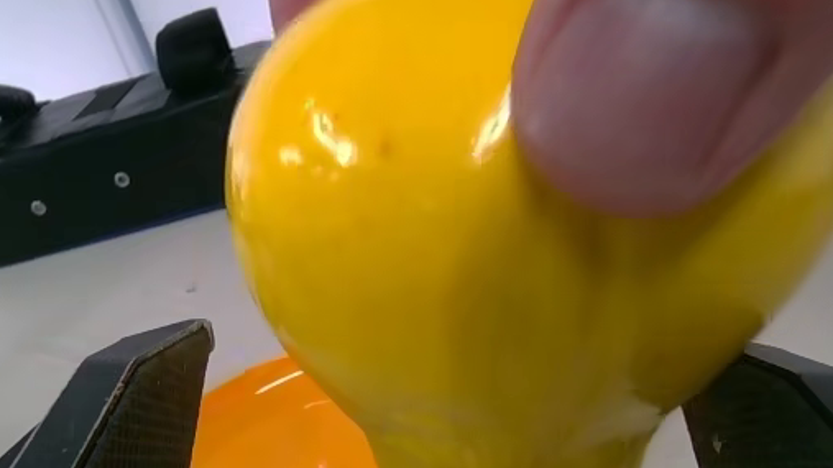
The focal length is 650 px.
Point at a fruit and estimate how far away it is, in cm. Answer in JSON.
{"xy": [424, 344], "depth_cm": 6.2}
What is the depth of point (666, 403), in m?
0.07
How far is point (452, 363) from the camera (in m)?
0.06
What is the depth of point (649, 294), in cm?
6.0
